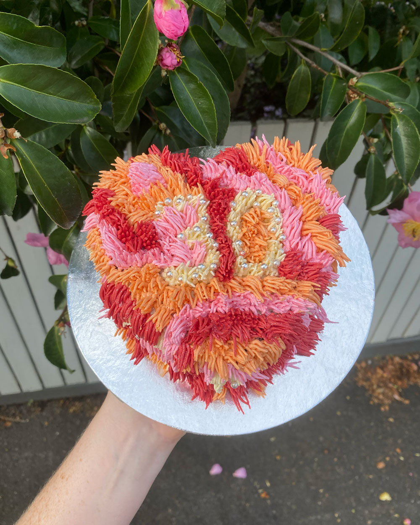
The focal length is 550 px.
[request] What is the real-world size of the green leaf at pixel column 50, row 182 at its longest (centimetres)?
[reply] close to 7.4 cm
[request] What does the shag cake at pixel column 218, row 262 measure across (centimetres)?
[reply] Around 19.6 cm across.
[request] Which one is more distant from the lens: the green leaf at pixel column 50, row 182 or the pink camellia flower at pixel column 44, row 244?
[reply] That's the pink camellia flower.
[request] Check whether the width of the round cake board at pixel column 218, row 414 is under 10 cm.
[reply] Nope.
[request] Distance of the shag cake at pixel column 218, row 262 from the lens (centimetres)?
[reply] Depth: 42.0 cm.
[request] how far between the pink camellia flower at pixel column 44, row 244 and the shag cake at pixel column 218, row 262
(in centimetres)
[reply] approx 29.7 cm
